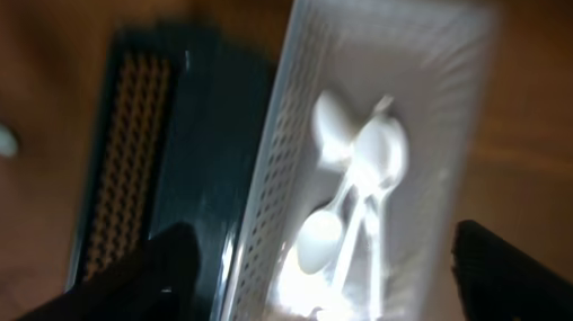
Centering the tool tip on the white bin @ (465, 108) calls for a sideways translation of 126mm to the right.
The left/right displacement of the dark bin @ (187, 141) relative to the tool tip is 129mm to the left.
Distance from the claw tips to the spoons @ (355, 180) is estimated at 243mm.
